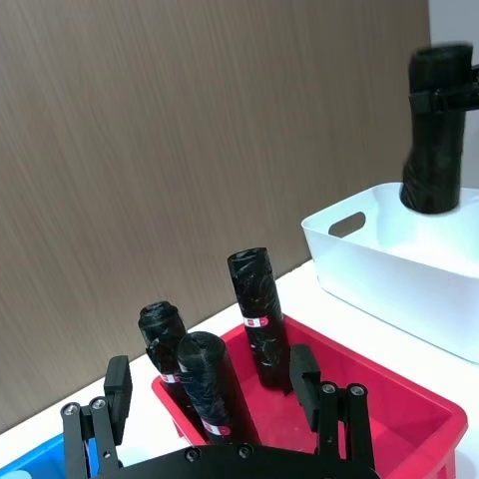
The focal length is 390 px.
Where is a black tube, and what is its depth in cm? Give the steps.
Position in the image: (209, 378)
Edges: (192, 400), (239, 382)
Apparent span = √((239 − 192)² + (400 − 382)²) = 50 px
Actual span ≈ 4.1 cm
Distance = focal length × actual span / apparent span = 390 × 4.1 / 50 = 32.0 cm
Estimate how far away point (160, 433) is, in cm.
45.2
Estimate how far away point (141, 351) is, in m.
0.60
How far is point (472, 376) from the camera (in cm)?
39.7
